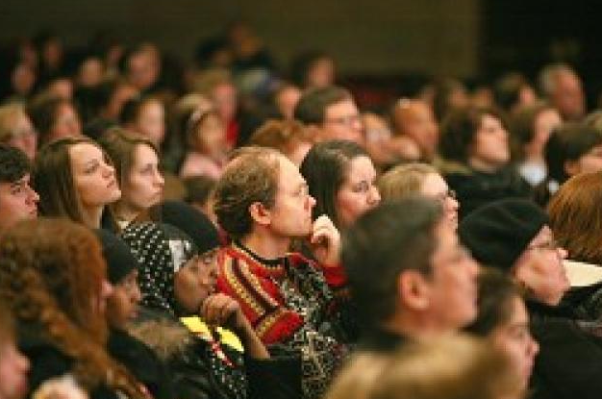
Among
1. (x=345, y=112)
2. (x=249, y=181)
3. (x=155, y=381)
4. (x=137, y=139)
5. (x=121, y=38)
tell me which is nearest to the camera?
(x=155, y=381)

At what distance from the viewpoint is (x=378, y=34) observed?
30.0 meters

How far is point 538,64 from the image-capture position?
29.1m

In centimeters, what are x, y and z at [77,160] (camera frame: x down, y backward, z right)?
(-15, -1095, -85)

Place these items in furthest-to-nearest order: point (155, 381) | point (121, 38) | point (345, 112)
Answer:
point (121, 38), point (345, 112), point (155, 381)

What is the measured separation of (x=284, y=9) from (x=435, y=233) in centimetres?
2281

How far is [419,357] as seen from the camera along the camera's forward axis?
5.99 metres

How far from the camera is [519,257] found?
8.97 meters

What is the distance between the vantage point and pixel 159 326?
8994mm

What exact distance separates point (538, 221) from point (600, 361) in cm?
48

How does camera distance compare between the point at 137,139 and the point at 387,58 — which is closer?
the point at 137,139

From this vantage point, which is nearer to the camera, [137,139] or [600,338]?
[600,338]

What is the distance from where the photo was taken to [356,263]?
7.54 meters

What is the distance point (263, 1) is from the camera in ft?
98.9

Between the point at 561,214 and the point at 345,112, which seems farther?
the point at 345,112

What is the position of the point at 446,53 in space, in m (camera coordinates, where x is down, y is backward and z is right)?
(-1.52, -29.76, 1.51)

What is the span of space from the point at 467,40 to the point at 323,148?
18530mm

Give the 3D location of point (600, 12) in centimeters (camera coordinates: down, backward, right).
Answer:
(-190, -2922, 305)

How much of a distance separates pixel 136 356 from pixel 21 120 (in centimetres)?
700

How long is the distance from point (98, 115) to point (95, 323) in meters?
11.6

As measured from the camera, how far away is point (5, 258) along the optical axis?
7915 millimetres

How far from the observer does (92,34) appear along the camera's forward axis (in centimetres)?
2946

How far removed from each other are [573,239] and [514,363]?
3205 mm
